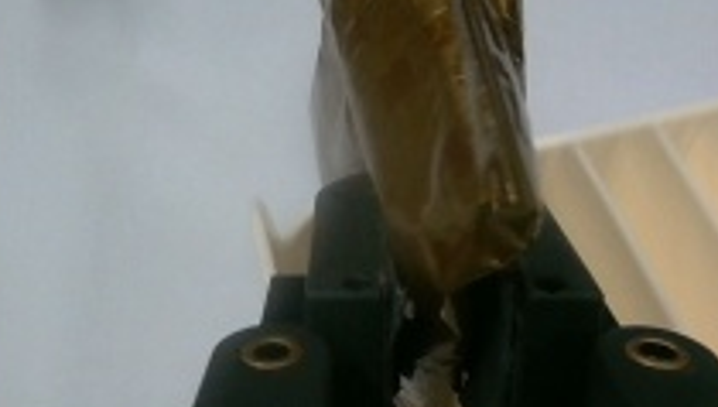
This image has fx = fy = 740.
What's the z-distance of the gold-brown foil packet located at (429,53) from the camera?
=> Close to 8.0 cm.
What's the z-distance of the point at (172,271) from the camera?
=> Close to 26.4 cm.
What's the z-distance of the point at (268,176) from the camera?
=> Close to 28.6 cm.
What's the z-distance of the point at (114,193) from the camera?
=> Close to 28.3 cm.
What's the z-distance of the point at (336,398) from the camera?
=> Close to 8.0 cm.
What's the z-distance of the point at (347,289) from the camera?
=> Close to 7.9 cm.
